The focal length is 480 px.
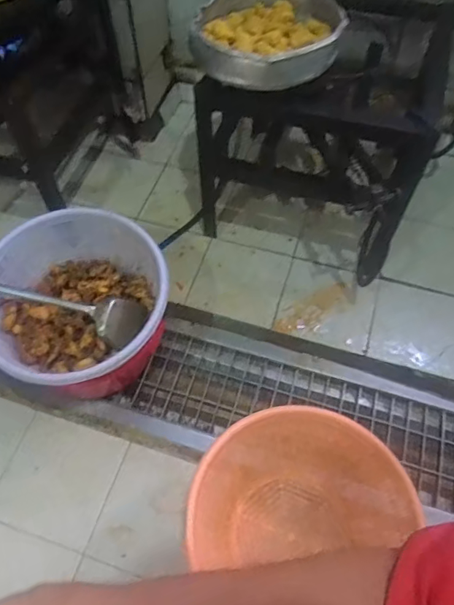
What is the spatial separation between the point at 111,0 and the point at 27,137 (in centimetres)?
54.8

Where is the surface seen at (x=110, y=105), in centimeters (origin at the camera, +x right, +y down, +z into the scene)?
(-45.1, -76.0, 184.0)

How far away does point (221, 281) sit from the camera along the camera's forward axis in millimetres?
1665

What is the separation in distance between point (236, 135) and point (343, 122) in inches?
16.42

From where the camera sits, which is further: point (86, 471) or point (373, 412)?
point (373, 412)

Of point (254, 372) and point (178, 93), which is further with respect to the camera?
point (178, 93)

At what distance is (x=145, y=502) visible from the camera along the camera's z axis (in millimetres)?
1310

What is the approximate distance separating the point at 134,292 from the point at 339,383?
69.7cm

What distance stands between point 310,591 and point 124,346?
98.2 centimetres

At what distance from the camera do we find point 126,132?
204.4 centimetres

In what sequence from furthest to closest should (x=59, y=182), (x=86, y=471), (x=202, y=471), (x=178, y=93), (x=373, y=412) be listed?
(x=178, y=93), (x=59, y=182), (x=373, y=412), (x=86, y=471), (x=202, y=471)

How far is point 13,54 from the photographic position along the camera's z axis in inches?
60.58

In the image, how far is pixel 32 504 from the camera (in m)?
1.329

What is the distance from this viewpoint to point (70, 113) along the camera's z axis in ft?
5.835

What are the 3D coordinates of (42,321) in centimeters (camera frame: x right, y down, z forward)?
(-52.0, 5.3, 134.5)

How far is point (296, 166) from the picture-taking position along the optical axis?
2.020 m

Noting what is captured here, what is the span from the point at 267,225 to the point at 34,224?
87.2 cm

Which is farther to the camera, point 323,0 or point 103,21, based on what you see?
point 103,21

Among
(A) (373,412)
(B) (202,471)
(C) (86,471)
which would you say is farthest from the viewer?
(A) (373,412)

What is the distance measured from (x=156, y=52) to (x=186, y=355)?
126.1 cm

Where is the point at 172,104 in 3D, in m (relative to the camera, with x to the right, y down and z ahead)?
(-0.238, -0.858, 2.070)

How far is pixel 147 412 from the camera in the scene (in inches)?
58.61

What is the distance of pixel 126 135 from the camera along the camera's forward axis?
204.1 cm
